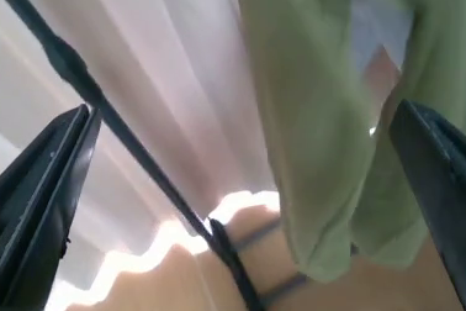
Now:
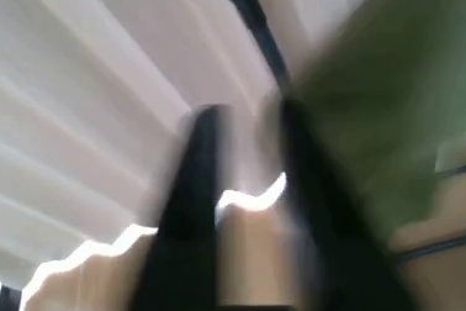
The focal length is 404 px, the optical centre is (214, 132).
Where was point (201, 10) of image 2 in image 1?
[50, 84]
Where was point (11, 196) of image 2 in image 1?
out of view
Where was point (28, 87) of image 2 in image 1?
out of view
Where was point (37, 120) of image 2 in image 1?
out of view
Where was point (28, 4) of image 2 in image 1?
out of view
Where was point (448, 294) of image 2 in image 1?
out of view
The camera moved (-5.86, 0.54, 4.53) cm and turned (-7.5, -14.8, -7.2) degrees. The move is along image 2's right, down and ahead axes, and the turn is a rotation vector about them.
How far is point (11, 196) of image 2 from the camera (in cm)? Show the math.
In image 1: out of view, so can't triangulate
Depth ≈ 104.4 cm
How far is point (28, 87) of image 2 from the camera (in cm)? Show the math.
In image 1: out of view, so can't triangulate
Depth ≈ 75.6 cm
